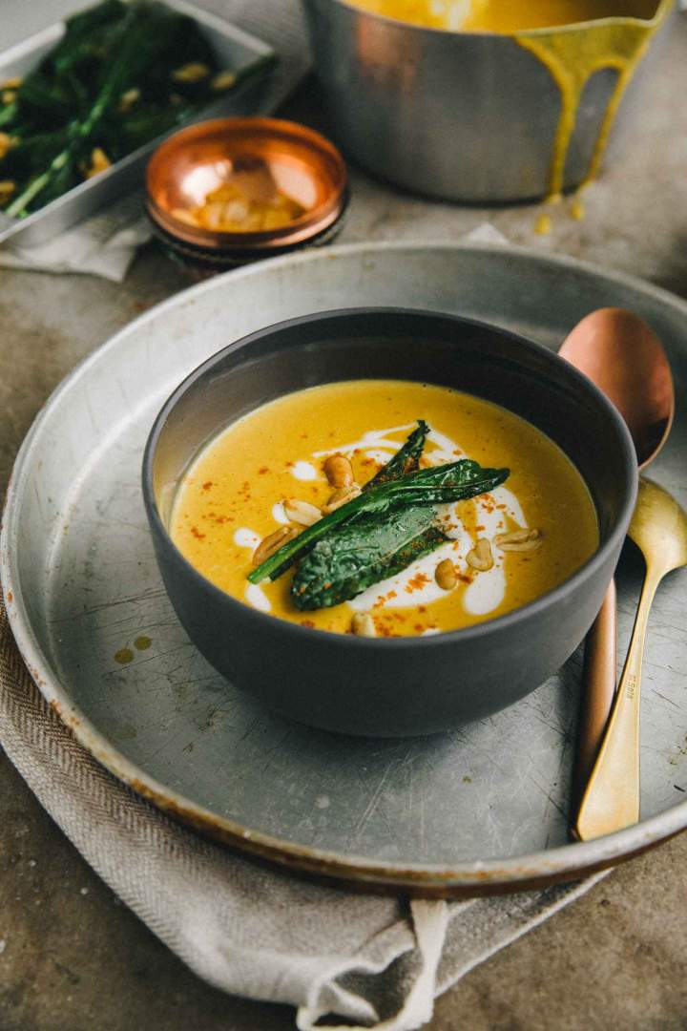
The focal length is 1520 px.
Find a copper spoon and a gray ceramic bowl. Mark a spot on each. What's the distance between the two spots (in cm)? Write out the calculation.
Copper spoon: pixel (650, 428), depth ≈ 55.0 cm
Gray ceramic bowl: pixel (390, 662), depth ≈ 42.0 cm
Offset in the image plane ≈ 12.2 cm
Depth offset = 55.0 - 42.0 = 13.0 cm
Straight-line distance = sqrt(offset in the image plane^2 + depth offset^2) = sqrt(12.2^2 + 13.0^2) = 17.8 cm
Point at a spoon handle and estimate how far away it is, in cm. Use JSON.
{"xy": [620, 744], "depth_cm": 45.8}
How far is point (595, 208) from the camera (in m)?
0.724
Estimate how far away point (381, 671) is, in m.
0.423
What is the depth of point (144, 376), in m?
0.575
